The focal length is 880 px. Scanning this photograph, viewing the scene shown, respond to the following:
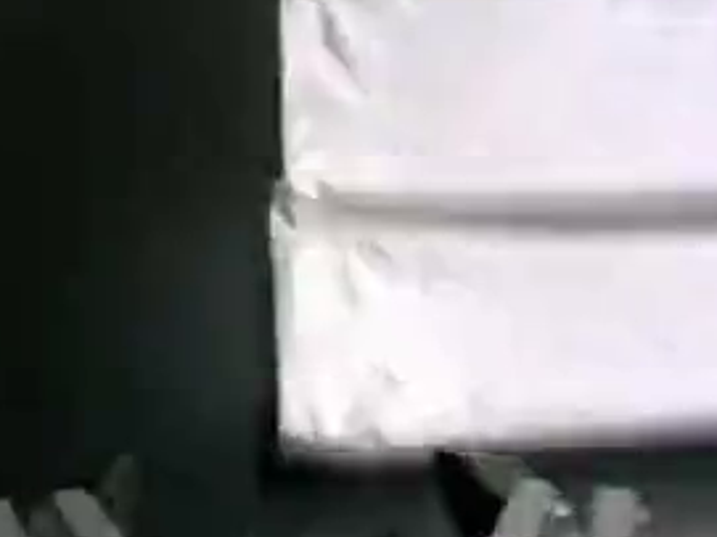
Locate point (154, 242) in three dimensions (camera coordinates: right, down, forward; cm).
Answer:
(-8.8, -1.1, 36.7)

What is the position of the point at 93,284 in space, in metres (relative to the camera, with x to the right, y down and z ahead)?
(-0.109, 0.007, 0.348)

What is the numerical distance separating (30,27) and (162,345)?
31.0cm

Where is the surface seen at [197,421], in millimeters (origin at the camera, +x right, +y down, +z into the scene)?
(-55, 52, 293)

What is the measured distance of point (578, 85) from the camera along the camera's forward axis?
0.441m

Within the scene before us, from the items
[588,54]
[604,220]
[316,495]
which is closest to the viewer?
[316,495]

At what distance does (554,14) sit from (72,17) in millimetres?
293

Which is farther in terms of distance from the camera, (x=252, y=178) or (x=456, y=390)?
(x=252, y=178)

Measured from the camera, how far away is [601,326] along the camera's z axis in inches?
12.56

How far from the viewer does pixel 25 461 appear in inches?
11.09

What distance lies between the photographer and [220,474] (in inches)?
10.93

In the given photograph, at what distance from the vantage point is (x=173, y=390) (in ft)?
1.001

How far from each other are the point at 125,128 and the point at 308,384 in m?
0.202

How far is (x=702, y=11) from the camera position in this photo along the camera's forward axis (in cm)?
49.2

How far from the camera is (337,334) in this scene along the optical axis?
32.0 centimetres

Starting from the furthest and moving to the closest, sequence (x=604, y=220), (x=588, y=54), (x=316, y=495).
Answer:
(x=588, y=54), (x=604, y=220), (x=316, y=495)

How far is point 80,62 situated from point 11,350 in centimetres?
23.1

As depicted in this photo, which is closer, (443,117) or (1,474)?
(1,474)

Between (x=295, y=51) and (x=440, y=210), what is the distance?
0.528 feet

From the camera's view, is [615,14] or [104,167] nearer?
[104,167]

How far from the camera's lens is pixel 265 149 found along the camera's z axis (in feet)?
1.364

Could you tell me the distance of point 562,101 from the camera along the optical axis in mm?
429

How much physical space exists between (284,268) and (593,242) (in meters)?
0.121
